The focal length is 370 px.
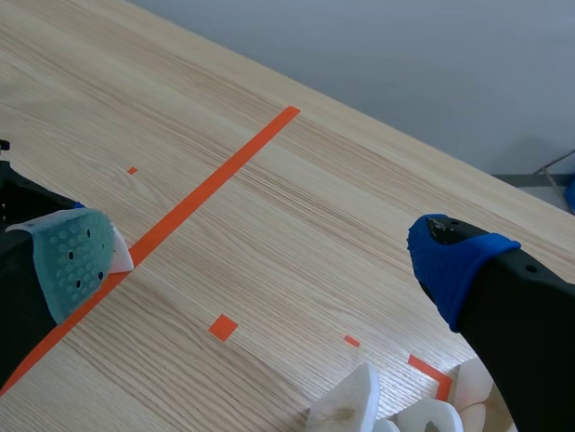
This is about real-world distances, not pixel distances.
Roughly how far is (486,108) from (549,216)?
801mm

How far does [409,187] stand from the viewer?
47.7 cm

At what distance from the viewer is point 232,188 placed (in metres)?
0.428

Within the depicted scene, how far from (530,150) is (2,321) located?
159.8cm

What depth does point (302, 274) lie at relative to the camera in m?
0.375

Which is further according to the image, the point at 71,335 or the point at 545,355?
the point at 71,335

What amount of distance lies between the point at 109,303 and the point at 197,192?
0.150 meters

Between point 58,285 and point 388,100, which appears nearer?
point 58,285

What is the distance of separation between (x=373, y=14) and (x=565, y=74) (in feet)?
2.083

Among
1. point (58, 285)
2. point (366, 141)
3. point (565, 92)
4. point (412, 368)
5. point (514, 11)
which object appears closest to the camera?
point (58, 285)

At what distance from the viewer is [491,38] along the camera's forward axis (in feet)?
3.146

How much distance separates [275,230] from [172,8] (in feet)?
2.493

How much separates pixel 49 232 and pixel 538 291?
10.2cm

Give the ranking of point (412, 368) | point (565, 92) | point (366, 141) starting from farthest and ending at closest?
point (565, 92), point (366, 141), point (412, 368)

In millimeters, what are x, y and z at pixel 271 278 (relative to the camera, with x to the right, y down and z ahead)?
(-16, 63, 367)

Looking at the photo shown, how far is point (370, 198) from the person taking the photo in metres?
0.454

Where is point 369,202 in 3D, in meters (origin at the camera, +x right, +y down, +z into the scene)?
(0.101, -0.017, 0.450)

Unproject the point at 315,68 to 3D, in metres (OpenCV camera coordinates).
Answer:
(0.079, -0.419, 1.027)

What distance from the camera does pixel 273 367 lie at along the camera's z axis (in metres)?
0.316

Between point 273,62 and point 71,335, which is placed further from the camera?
point 273,62

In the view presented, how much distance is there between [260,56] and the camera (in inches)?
39.14

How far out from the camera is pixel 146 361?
302 mm

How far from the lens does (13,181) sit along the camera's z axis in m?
0.270
